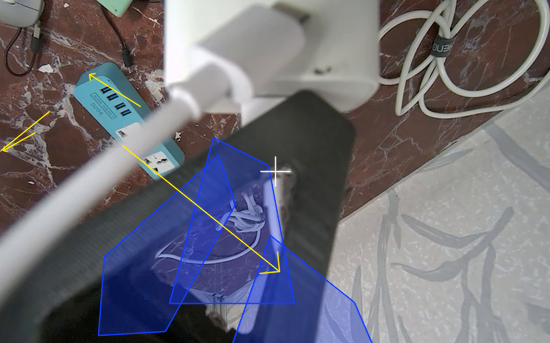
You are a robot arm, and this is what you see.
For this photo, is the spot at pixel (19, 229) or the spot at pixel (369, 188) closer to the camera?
the spot at pixel (19, 229)
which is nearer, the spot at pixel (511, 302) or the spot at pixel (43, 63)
the spot at pixel (43, 63)
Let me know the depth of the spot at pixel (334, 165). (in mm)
approx. 57mm
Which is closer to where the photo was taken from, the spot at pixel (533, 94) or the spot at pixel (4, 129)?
the spot at pixel (4, 129)
